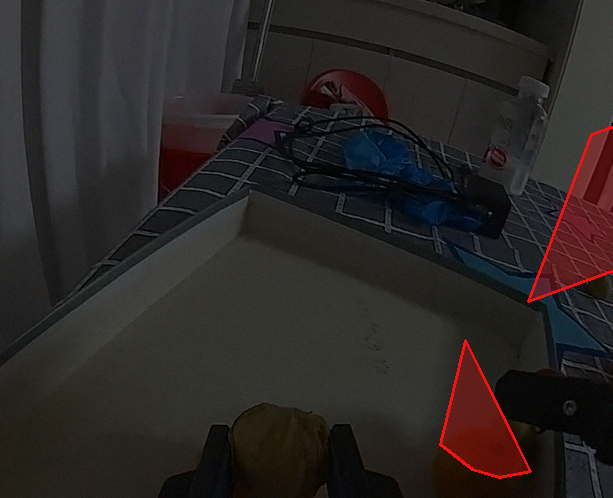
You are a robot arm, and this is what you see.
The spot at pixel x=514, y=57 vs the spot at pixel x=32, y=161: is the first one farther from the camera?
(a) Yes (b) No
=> (a) Yes
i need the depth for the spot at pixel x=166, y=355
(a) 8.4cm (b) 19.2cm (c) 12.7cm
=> (b) 19.2cm
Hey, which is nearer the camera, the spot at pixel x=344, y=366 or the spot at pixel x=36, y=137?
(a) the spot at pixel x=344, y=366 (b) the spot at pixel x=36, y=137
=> (a) the spot at pixel x=344, y=366
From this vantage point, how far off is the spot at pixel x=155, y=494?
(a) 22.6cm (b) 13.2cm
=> (b) 13.2cm
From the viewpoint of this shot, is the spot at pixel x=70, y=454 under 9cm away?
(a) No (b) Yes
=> (a) No
